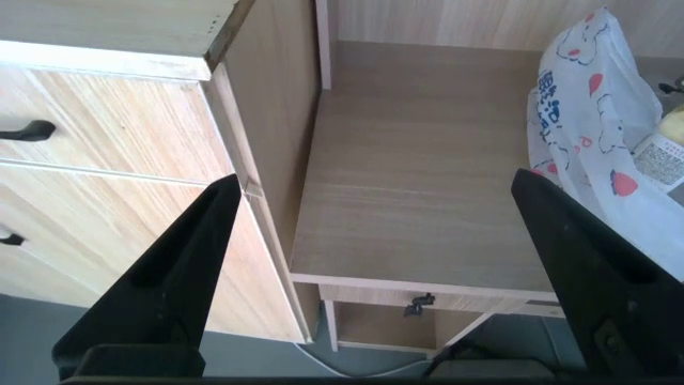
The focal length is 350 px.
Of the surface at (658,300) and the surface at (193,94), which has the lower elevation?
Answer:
The surface at (193,94)
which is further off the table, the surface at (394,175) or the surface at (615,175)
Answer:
The surface at (615,175)
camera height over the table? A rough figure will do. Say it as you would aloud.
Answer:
Sixteen inches
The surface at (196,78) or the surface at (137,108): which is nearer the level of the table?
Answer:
The surface at (137,108)
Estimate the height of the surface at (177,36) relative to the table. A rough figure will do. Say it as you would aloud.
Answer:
Ten inches
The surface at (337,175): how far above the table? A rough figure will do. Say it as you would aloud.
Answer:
Zero inches
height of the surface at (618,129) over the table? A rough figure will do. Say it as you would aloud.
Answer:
Five inches
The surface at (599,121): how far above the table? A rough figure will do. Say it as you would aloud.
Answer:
Four inches
